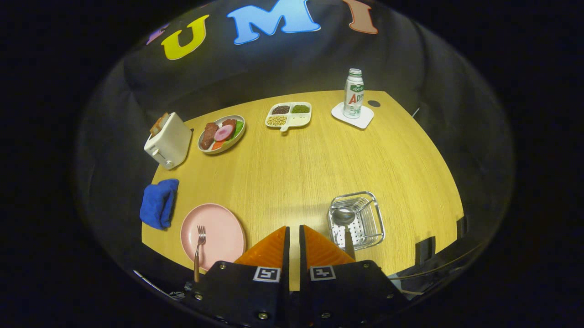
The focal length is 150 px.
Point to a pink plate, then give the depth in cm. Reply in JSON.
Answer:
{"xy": [223, 227], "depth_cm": 30.9}

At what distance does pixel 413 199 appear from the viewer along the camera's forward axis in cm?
29.0

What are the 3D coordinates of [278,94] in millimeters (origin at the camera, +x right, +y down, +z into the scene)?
(-90, -442, 664)

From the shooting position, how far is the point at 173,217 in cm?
34.1

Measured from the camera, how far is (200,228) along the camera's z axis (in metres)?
0.310

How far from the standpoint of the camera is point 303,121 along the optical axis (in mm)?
498

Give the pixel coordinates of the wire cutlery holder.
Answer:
(378, 214)

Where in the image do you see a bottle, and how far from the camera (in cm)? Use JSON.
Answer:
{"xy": [353, 93], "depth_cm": 40.6}

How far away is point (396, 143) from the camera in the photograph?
15.93 inches

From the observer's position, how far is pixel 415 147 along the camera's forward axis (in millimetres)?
385

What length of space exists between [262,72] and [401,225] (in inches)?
32.76

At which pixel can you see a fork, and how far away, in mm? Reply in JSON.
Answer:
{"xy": [200, 242], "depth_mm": 286}

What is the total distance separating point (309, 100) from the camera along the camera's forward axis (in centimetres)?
61.1

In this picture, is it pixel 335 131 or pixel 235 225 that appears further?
pixel 335 131

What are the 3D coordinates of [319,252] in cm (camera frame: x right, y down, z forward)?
(1.7, 7.0, 9.4)

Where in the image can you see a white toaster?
(168,140)

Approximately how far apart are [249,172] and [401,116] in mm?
651

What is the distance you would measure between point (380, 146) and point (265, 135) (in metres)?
0.381

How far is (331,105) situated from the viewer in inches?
22.32

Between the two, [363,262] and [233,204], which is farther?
[233,204]

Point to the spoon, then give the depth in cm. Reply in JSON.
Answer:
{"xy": [343, 217], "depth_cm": 27.7}

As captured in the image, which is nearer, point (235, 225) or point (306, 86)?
point (235, 225)

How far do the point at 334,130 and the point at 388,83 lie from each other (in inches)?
22.34
